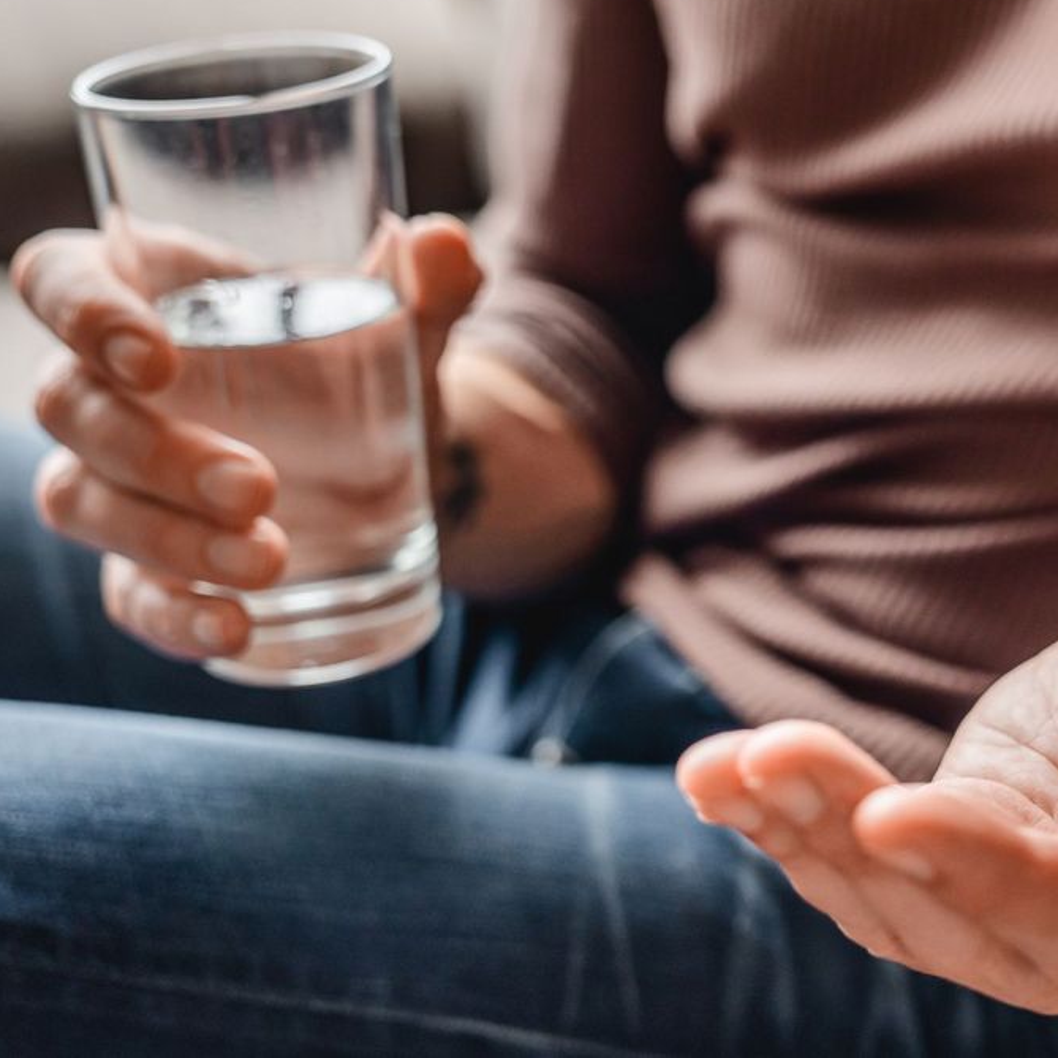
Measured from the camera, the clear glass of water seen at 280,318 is 0.553 m away.
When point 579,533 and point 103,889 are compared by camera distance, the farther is point 579,533.
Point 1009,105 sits 0.574 m from the camera.
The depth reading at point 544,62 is 0.704 m.
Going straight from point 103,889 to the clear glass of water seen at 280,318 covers 0.127 m.
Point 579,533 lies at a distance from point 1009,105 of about 0.192 m.
